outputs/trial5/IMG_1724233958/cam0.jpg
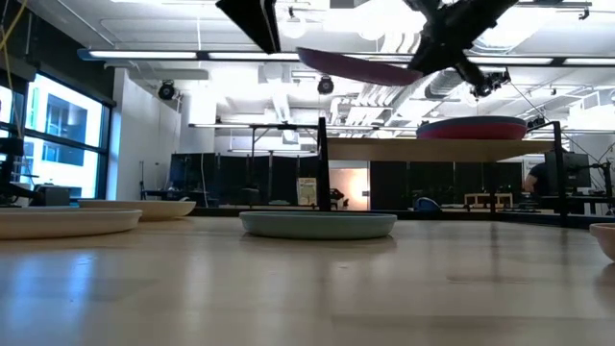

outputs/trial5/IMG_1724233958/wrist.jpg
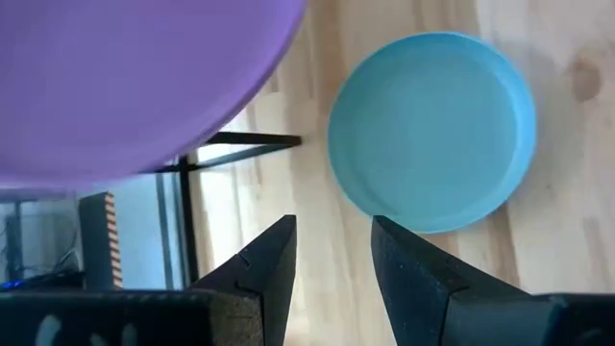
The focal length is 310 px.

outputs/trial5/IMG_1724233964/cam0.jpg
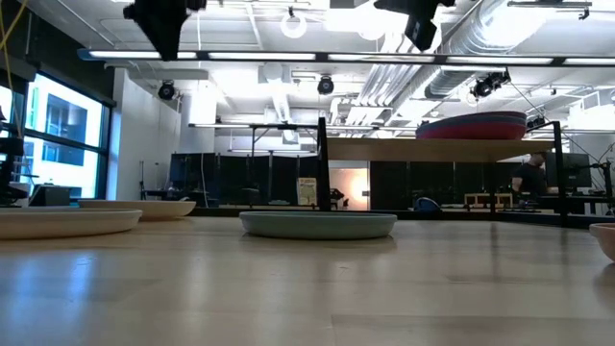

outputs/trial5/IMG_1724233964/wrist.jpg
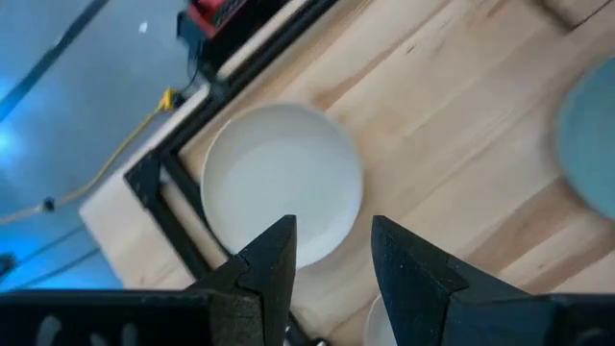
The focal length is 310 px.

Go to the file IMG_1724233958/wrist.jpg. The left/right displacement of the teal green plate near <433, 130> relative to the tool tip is 11 centimetres right.
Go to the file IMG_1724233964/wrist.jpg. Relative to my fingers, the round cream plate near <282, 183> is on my left.
